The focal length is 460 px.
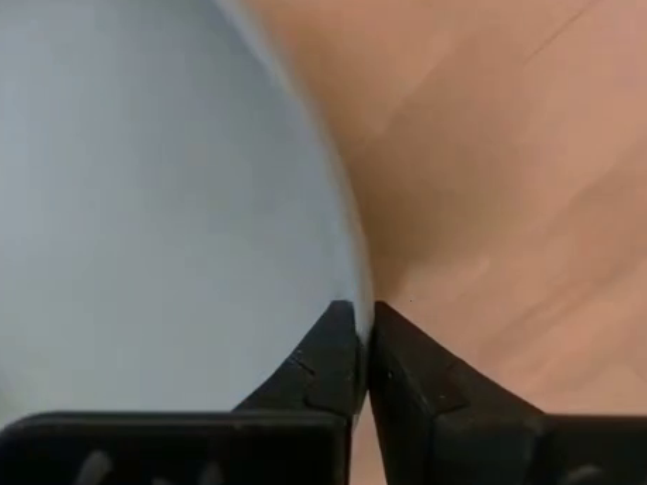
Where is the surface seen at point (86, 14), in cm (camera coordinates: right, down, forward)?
(-5.7, -5.5, 11.0)

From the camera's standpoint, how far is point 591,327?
119 mm

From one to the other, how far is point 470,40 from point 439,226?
44 mm

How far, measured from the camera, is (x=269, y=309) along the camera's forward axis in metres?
0.12

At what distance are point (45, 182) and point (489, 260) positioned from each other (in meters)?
0.13

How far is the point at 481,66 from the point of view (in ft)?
0.34

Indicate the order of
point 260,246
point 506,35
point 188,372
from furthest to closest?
point 188,372, point 260,246, point 506,35

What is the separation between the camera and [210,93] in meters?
0.11

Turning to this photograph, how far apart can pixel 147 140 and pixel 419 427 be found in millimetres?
96

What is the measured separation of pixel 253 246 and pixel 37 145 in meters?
0.07

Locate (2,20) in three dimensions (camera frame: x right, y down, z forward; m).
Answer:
(-0.082, -0.057, 0.116)

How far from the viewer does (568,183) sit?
0.353ft

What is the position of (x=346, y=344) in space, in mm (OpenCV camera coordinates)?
(4, 18, 81)

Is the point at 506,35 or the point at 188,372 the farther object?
the point at 188,372

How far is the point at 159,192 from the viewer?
124 millimetres

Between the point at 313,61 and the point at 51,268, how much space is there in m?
0.11

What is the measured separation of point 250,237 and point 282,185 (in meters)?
0.02

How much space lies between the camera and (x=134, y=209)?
129 mm

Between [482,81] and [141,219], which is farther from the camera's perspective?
[141,219]

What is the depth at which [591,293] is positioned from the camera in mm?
116

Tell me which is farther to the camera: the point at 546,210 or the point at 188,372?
the point at 188,372

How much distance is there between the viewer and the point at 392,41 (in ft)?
0.34

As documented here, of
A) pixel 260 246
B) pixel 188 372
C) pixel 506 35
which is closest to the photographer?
pixel 506 35
